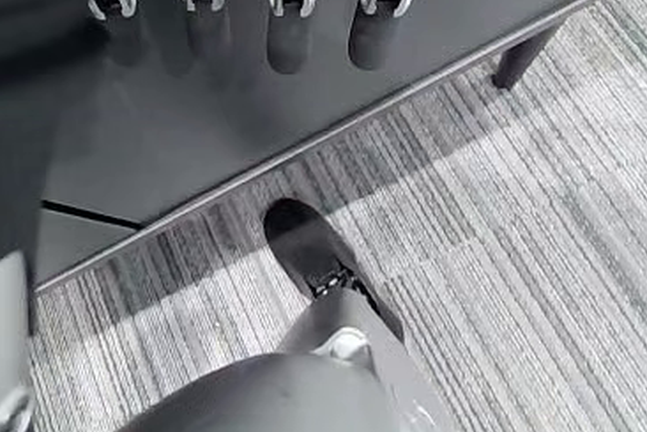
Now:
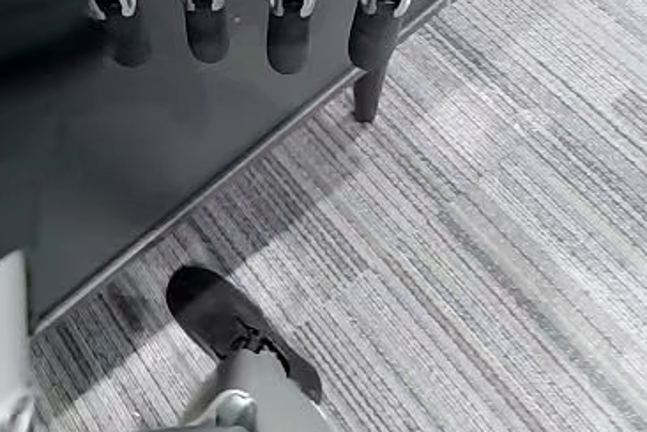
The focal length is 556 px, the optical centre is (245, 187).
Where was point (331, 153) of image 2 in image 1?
[459, 114]
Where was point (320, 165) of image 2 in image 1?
[445, 124]
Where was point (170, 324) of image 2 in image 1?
[262, 249]
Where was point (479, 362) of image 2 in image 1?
[576, 352]
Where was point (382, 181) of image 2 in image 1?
[509, 152]
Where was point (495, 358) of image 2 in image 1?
[594, 352]
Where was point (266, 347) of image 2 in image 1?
[358, 290]
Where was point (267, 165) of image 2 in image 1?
[389, 116]
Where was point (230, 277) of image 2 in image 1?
[329, 217]
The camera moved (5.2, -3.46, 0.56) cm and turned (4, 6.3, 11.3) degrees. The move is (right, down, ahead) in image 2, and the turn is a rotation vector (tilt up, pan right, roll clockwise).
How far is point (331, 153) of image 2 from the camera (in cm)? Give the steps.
Match in image 1: (459, 114)
Lens distortion: small
Corrected for the turn = (459, 114) rotated by (-4, -6.3, -11.3) degrees = (377, 122)
Disparity in x = 377 − 331 = 46 px
Pixels from centre = 377 − 245 = 132 px
Depth = (focal length × move right − pixels from centre × move ahead) ÷ disparity = (556 × 5.2 − 132 × 0.56) ÷ 46 = (2891.2 − 73.92) ÷ 46 = 2817.28 ÷ 46 = 61.2 cm
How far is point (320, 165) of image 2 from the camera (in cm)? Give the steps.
Match in image 1: (445, 124)
Lens distortion: small
Corrected for the turn = (445, 124) rotated by (-4, -6.3, -11.3) degrees = (366, 134)
Disparity in x = 366 − 320 = 46 px
Pixels from centre = 366 − 245 = 121 px
Depth = (focal length × move right − pixels from centre × move ahead) ÷ disparity = (556 × 5.2 − 121 × 0.56) ÷ 46 = (2891.2 − 67.76) ÷ 46 = 2823.44 ÷ 46 = 61.4 cm
